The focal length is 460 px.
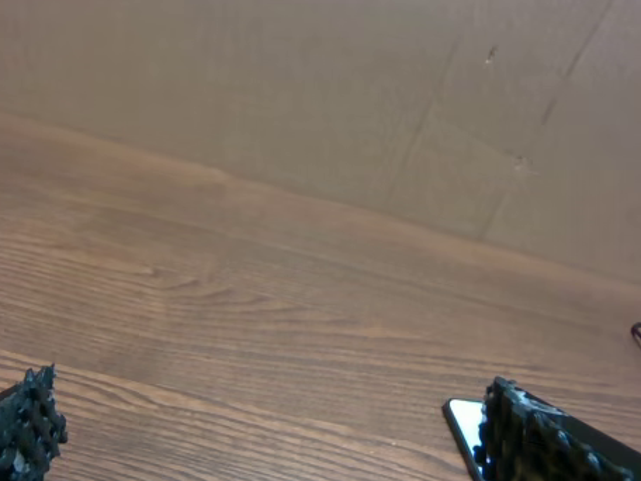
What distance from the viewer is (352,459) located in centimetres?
29.1

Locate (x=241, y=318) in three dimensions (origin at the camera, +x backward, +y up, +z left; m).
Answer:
(-0.369, -0.064, 0.065)

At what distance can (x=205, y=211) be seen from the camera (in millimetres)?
499

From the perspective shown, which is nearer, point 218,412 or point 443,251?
point 218,412

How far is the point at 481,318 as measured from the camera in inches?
19.30

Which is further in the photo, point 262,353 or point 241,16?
point 241,16

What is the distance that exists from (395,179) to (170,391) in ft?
1.44

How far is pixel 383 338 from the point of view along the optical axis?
1.340ft

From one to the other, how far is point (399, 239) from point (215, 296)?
287 mm

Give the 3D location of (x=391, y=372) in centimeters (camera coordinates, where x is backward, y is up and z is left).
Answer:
(-37.3, -10.6, -5.6)

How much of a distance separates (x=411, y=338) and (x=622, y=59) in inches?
17.22

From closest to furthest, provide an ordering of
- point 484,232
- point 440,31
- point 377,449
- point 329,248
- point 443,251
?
point 377,449 → point 329,248 → point 440,31 → point 443,251 → point 484,232

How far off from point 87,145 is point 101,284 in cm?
27.8

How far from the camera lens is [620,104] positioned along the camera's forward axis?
23.66 inches

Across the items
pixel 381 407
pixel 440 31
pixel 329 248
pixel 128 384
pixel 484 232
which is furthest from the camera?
pixel 484 232

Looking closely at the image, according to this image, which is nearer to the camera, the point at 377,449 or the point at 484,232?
the point at 377,449

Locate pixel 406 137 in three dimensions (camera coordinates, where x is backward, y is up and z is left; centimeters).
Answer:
(-60.8, 13.4, -11.1)

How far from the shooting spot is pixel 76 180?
0.47 metres

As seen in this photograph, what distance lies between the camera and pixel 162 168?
55.9 centimetres

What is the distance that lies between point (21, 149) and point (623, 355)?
703 mm

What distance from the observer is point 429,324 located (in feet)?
1.47

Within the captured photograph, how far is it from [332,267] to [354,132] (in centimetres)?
20.9

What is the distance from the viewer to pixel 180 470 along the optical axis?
0.25 meters
